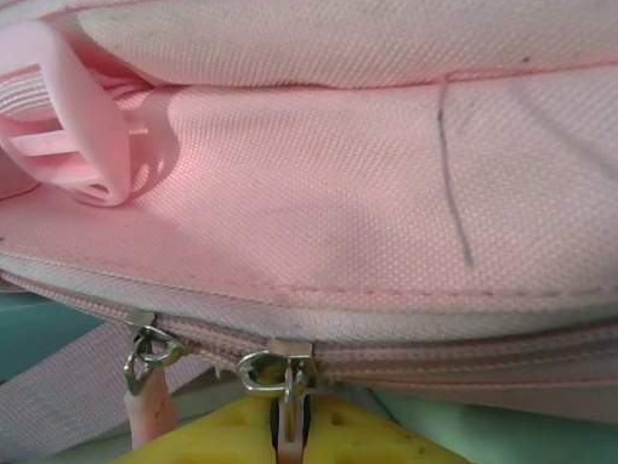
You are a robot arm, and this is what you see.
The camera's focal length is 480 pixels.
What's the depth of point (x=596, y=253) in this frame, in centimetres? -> 6.6 cm.
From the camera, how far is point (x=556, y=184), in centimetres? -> 7.0 cm.
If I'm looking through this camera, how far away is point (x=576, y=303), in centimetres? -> 6.7 cm.
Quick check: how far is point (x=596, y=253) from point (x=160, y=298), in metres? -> 0.069 m.
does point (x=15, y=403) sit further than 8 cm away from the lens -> Yes.
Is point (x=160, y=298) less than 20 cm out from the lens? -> Yes.
